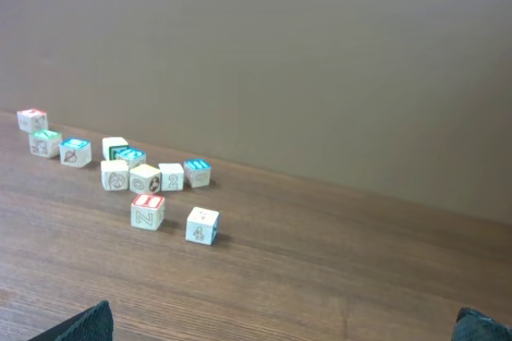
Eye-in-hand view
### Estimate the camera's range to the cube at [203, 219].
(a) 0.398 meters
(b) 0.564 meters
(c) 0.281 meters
a

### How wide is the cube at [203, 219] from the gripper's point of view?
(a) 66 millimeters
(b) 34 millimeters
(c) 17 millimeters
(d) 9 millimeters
b

